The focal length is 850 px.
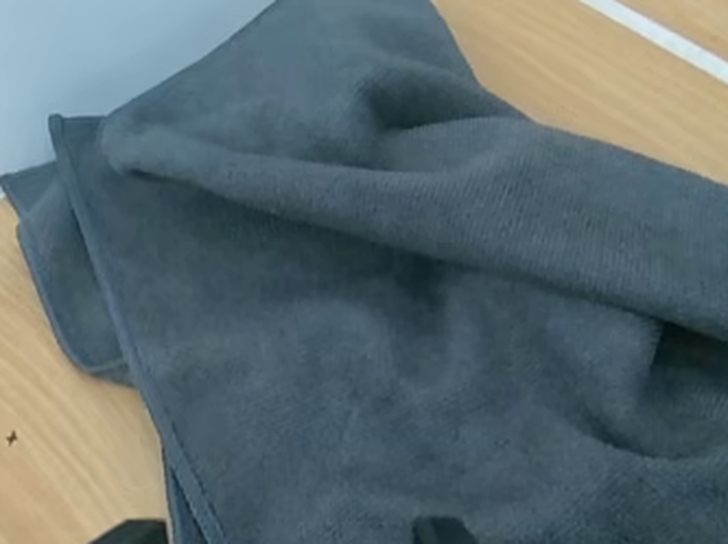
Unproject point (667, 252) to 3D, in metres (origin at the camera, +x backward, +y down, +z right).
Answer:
(-0.283, -0.006, 0.102)

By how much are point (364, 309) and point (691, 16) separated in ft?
0.80

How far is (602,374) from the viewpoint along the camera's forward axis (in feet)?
0.87

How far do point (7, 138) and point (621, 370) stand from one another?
0.27 m

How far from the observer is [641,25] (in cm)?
42.3

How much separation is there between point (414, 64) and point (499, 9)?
5.22 inches

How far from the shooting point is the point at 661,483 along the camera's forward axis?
238 millimetres

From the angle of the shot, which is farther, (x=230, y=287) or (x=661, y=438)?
(x=230, y=287)

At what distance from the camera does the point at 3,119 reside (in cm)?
36.6

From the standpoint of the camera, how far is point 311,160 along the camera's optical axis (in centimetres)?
31.7

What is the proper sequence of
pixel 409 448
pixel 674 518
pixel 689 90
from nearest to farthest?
pixel 674 518 → pixel 409 448 → pixel 689 90

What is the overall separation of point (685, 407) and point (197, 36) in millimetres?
275

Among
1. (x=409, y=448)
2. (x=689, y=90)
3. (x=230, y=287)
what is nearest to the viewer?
(x=409, y=448)

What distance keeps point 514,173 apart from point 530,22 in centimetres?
17.0

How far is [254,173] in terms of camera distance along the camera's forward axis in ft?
1.00

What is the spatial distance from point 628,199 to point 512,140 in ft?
0.15

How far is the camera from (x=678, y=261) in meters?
0.28

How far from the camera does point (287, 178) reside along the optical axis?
299mm

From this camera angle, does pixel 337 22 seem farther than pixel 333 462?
Yes

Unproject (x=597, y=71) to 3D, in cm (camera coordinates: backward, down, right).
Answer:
(-40.6, -9.4, 11.0)

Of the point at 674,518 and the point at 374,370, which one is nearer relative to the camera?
the point at 674,518

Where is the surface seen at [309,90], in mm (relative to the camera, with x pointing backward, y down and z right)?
(-328, -68, -20)

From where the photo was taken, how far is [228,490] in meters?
0.28
